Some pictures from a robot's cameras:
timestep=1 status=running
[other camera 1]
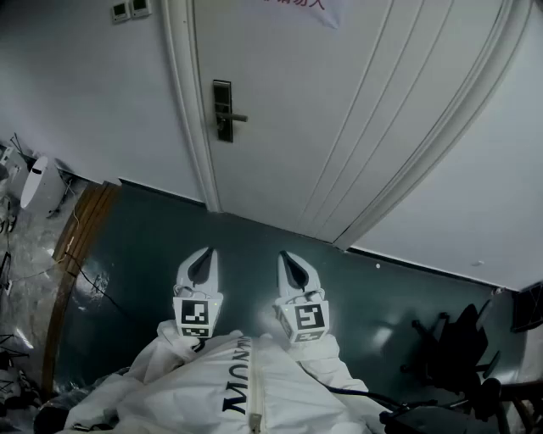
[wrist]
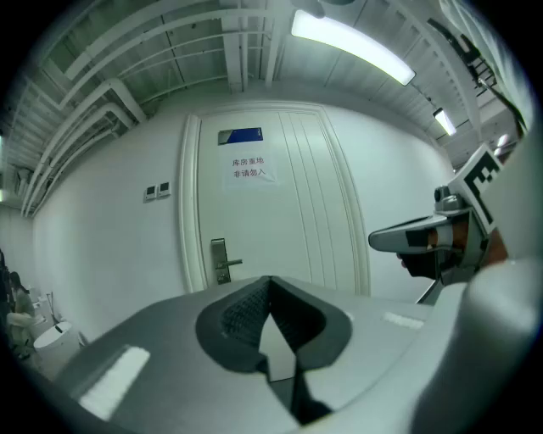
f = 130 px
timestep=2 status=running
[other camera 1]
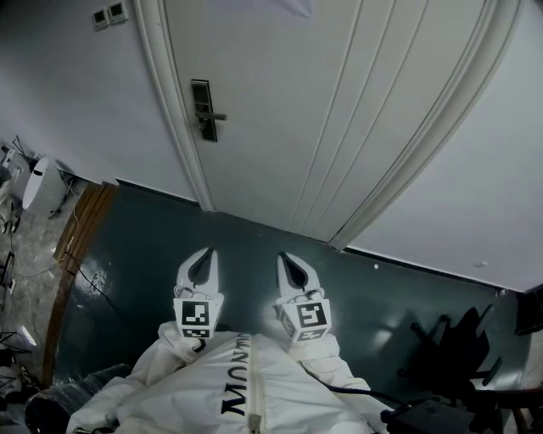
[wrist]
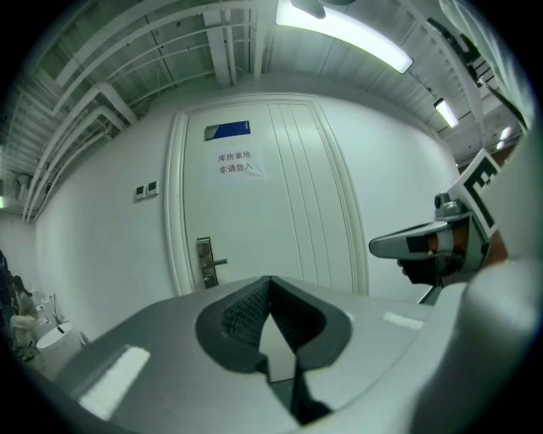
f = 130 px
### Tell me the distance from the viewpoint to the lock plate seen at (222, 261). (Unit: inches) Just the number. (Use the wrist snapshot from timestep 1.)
23.7

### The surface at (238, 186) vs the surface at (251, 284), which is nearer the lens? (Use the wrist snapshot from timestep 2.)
surface at (251, 284)

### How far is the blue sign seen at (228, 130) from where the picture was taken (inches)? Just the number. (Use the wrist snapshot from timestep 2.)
26.3

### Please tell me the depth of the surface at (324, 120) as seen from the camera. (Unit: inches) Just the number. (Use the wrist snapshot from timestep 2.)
28.7

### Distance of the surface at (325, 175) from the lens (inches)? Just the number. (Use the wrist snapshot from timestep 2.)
26.8

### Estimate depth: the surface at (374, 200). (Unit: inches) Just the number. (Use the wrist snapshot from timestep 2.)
26.3

